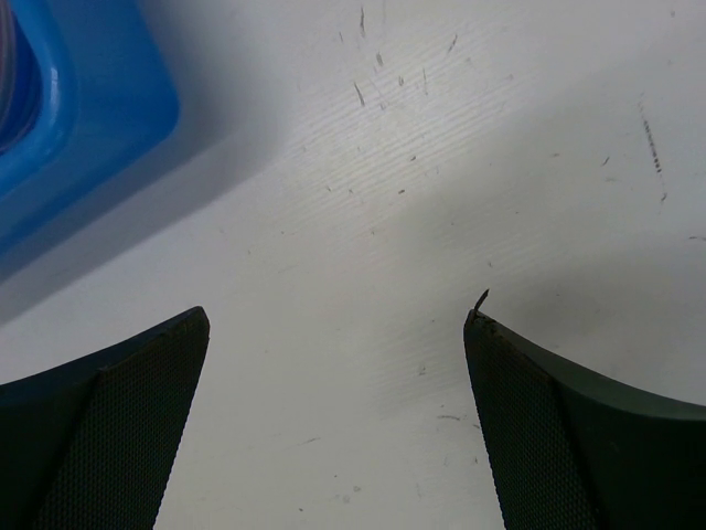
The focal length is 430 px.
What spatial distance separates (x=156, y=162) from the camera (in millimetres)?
342

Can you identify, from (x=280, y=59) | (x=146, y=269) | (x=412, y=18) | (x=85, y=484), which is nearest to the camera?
(x=85, y=484)

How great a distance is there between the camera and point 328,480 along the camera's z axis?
0.35m

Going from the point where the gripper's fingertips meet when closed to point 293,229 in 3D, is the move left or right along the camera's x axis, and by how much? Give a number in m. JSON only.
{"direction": "left", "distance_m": 0.037}

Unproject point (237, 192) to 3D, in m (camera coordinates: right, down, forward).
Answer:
(-0.087, -0.059, 0.324)

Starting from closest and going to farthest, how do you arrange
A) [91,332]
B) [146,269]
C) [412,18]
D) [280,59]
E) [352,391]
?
[412,18], [280,59], [352,391], [146,269], [91,332]

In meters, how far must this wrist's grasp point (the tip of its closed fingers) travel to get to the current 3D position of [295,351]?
0.20

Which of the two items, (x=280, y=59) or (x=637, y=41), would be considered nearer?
(x=637, y=41)

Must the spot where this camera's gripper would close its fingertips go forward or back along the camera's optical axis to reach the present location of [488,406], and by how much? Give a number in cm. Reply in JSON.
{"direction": "back", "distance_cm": 2.7}

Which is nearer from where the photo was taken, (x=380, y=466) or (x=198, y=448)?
(x=380, y=466)

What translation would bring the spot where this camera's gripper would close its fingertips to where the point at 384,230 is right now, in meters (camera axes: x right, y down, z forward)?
(0.027, -0.045, 0.144)

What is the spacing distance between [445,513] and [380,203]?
235 mm

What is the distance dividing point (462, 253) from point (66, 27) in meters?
0.25

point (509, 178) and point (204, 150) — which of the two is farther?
point (204, 150)

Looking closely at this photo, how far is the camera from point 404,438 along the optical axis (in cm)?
32.0

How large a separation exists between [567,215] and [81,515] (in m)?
0.26

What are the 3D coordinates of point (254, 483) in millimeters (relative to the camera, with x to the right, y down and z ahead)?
(-87, 185, 376)

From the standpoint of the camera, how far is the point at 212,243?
340 millimetres

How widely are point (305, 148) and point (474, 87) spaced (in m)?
0.12

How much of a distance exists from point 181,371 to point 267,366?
22.6 cm

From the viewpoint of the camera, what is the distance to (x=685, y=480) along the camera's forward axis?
0.06m

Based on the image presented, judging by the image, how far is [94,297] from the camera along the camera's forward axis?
1.289 ft

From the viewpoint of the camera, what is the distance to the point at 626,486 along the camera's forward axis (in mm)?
62

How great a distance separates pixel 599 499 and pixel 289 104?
28.7 centimetres

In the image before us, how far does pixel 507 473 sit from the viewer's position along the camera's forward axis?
10.7cm

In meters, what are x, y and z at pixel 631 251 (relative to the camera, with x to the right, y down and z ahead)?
(0.161, -0.012, 0.248)

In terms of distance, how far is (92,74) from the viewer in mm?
236
